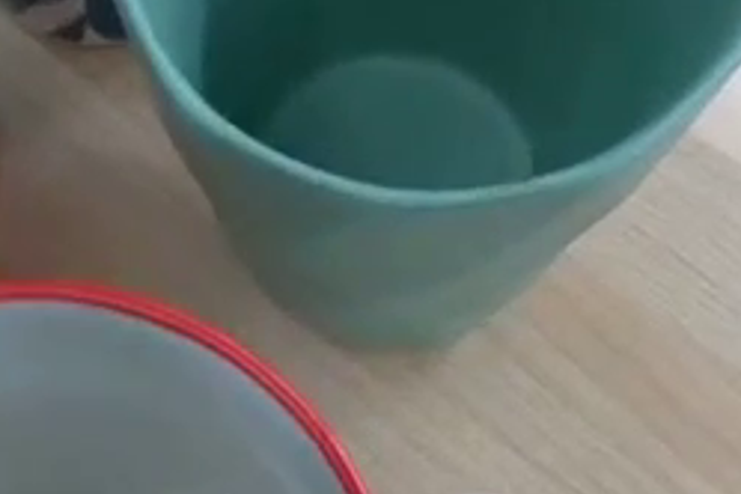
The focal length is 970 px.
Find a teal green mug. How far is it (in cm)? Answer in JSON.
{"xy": [447, 19], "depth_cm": 20.4}
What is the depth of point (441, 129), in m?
0.221
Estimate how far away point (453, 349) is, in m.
0.216
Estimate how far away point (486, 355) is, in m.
0.215
